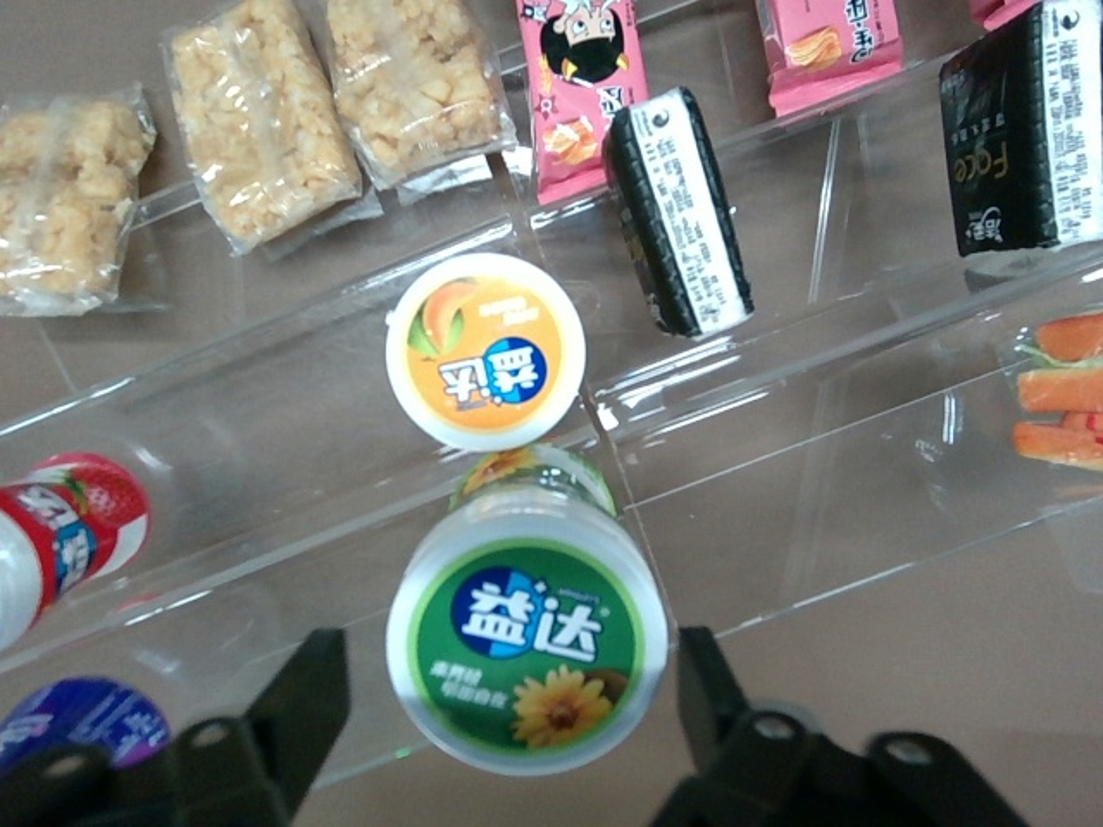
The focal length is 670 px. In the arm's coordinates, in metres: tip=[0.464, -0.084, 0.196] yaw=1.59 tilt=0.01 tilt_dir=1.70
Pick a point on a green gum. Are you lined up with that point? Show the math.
Green gum: at (526, 645)
Spot straight below the gripper: (517, 642)
Gap right in the image ≈ 0.004 m
Gap up in the image ≈ 0.013 m
Image right, in the arm's axes = (cos(yaw), sin(yaw)) = (cos(1.59), sin(1.59)) = (-0.019, 1.000)
Image up, in the arm's axes = (-sin(yaw), cos(yaw)) = (-1.000, -0.019)
Move = gap right × image right + gap up × image up = 0.004 × (-0.019, 1.000) + 0.013 × (-1.000, -0.019) = (-0.013, 0.004) m
Goal = tip + move = (0.464, -0.084) + (-0.013, 0.004) = (0.451, -0.080) m
Distance to move = √((-0.013)² + 0.004²) = 0.014 m
Lined up (within 0.02 m)? 0.014 < 0.02, so yes
